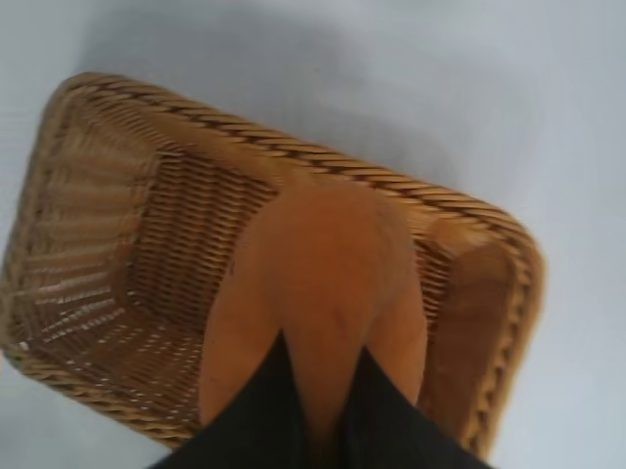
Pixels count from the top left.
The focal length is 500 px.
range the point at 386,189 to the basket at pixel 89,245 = 20 cm.
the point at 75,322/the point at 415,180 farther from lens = The point at 75,322.
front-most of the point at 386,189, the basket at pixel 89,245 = The point at 386,189.
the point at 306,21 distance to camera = 34 cm.
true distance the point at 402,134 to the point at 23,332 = 26 cm.
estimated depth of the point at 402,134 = 33 cm.
